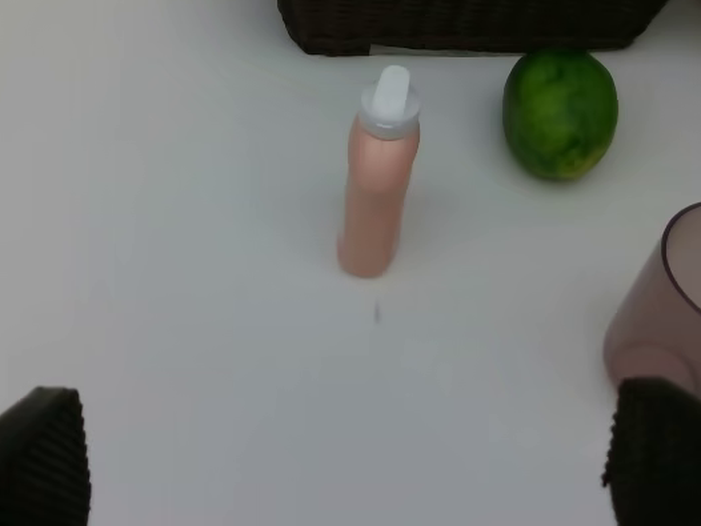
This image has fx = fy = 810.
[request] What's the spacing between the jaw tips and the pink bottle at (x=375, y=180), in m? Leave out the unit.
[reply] 0.248
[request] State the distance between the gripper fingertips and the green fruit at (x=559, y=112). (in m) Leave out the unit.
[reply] 0.352
